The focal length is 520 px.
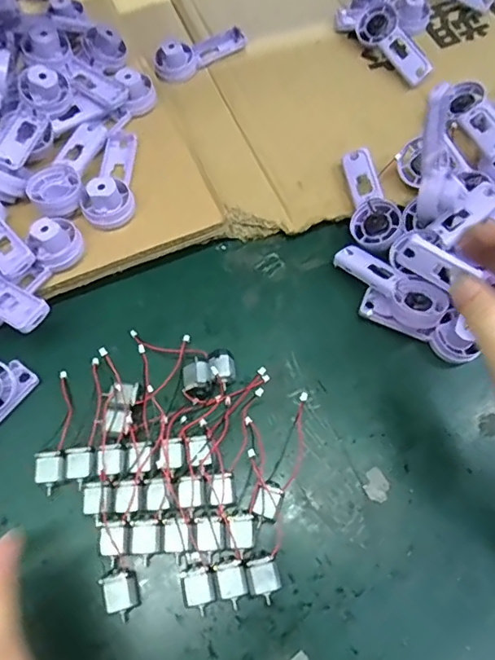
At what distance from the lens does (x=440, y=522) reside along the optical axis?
1.118ft

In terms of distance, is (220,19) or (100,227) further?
(220,19)

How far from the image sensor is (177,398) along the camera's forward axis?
371 mm

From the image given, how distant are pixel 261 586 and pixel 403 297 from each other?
220 mm

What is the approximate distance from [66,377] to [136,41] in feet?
1.108

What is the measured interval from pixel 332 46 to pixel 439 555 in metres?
0.470

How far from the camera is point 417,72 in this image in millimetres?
478

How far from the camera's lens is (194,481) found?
0.334 meters

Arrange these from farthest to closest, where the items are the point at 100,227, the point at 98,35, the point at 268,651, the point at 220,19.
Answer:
the point at 220,19 > the point at 98,35 > the point at 100,227 > the point at 268,651

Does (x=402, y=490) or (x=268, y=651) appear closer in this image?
(x=268, y=651)

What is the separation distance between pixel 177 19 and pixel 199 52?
0.167 feet

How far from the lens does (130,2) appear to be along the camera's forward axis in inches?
21.49

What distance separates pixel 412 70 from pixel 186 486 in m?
0.418

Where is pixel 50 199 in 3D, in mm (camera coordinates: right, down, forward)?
(-150, -99, 392)

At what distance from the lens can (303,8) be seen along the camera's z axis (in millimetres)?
549

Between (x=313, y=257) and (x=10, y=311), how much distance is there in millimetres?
235

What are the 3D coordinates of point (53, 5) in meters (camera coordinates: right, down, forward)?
(-0.180, -0.301, 0.480)

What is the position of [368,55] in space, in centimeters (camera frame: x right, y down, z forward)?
(11.9, -26.9, 50.8)

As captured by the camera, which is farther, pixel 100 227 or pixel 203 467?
pixel 100 227

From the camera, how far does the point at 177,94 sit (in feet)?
1.531

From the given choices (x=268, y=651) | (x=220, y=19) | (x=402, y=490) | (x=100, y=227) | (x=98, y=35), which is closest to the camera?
(x=268, y=651)

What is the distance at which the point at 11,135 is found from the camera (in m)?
0.405

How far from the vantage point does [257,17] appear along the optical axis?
0.535m
